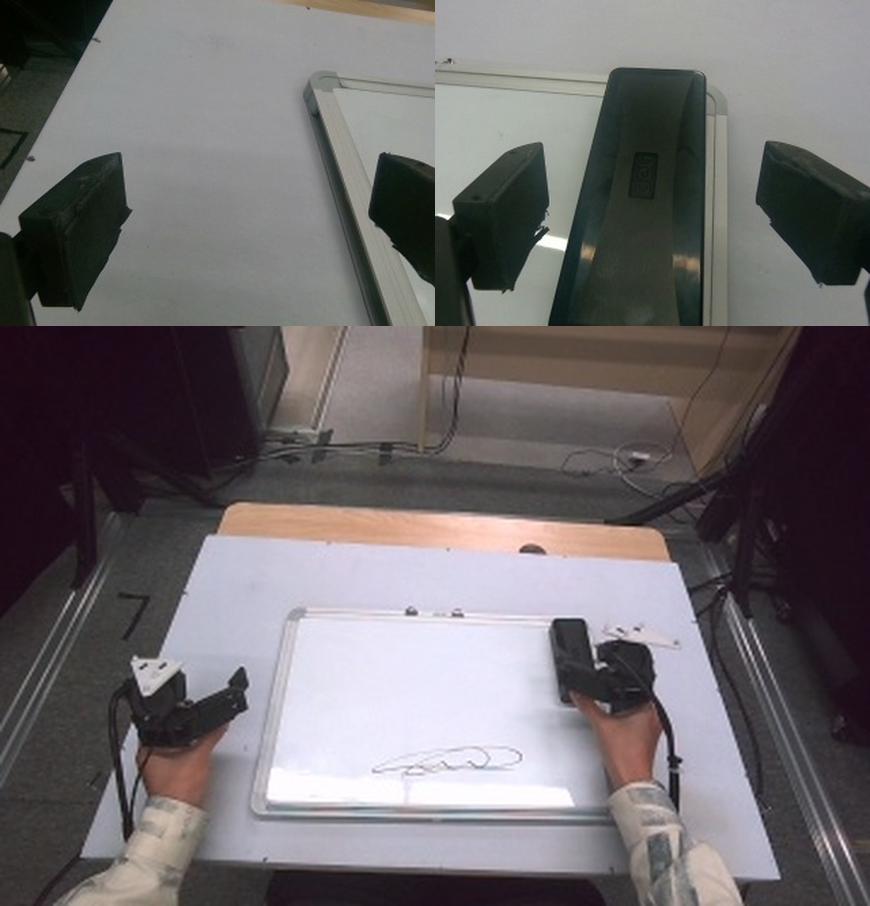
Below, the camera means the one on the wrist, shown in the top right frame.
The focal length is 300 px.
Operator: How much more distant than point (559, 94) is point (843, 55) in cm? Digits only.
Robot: 3.6
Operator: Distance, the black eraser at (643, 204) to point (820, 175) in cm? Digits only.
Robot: 6.0
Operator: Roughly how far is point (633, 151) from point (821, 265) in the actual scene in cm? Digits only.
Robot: 7.7
